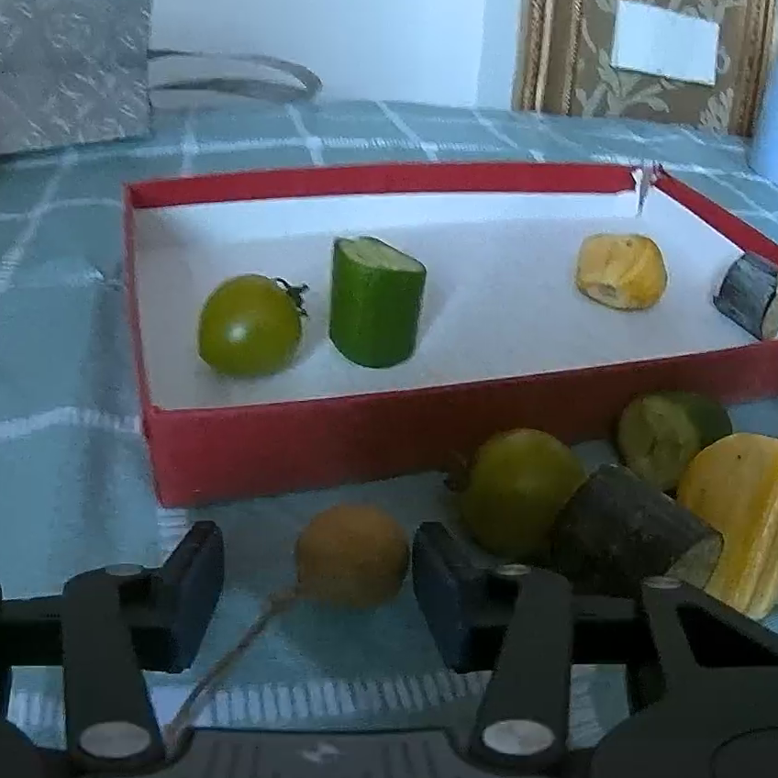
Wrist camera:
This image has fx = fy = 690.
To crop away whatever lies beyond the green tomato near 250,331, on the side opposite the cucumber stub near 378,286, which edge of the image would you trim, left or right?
Left
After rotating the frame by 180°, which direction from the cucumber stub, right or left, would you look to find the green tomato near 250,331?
Right
